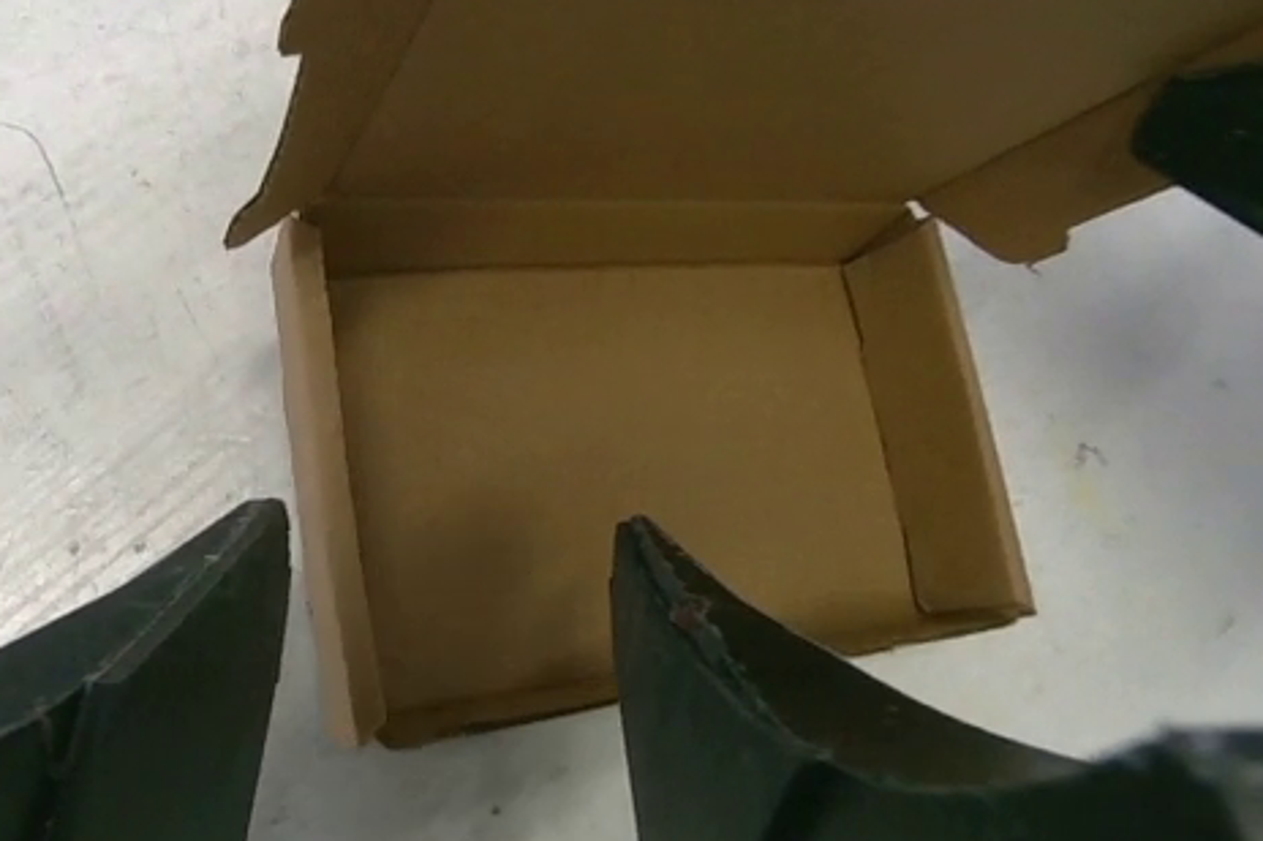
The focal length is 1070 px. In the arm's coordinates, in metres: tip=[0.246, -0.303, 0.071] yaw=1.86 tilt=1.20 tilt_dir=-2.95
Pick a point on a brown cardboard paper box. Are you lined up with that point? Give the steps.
Brown cardboard paper box: pixel (635, 93)
Where the gripper would land if lowered vertically: (395, 579)
Error right in the image ≈ 0.021 m
Error up in the image ≈ 0.060 m
Image right, in the arm's axes = (cos(yaw), sin(yaw)) = (cos(1.86), sin(1.86)) = (-0.285, 0.958)
Image up, in the arm's axes = (-sin(yaw), cos(yaw)) = (-0.958, -0.285)
Move = error right × image right + error up × image up = 0.021 × (-0.285, 0.958) + 0.060 × (-0.958, -0.285) = (-0.063, 0.003) m
New position = tip + move = (0.246, -0.303) + (-0.063, 0.003) = (0.183, -0.300) m
Length of the move = √((-0.063)² + 0.003²) = 0.063 m
Lined up (within 0.02 m)? 0.063 ≥ 0.02, so no
